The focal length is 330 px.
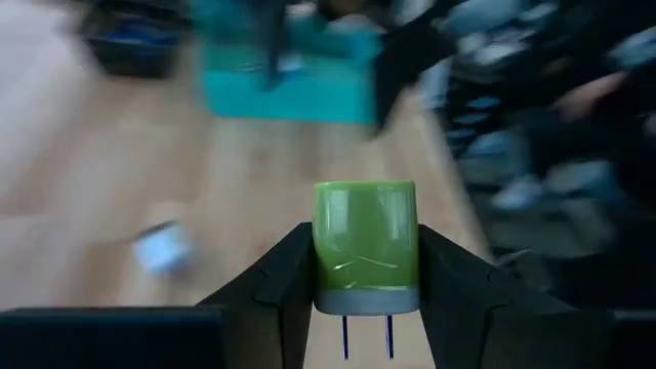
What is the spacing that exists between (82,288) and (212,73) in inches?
9.40

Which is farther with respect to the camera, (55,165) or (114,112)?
(114,112)

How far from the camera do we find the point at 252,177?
37.3 centimetres

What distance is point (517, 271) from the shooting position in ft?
1.103

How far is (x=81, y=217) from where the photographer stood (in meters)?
0.290

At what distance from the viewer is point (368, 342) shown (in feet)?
0.953

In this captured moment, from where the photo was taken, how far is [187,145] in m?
0.376

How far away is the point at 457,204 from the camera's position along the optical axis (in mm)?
437

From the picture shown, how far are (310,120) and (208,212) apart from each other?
0.637ft

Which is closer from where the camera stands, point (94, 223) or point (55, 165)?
point (94, 223)

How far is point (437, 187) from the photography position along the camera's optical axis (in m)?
0.448

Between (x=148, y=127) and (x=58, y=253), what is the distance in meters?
0.164

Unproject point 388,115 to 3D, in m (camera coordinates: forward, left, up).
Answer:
(0.230, -0.041, 0.050)

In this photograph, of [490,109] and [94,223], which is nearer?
[94,223]

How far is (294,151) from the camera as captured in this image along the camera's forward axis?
418 mm

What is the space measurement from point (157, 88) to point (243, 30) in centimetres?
18.5

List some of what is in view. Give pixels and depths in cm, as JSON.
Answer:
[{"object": "green plug", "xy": [365, 246], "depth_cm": 8.7}]

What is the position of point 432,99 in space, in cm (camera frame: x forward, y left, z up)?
(57.7, -17.8, 15.2)
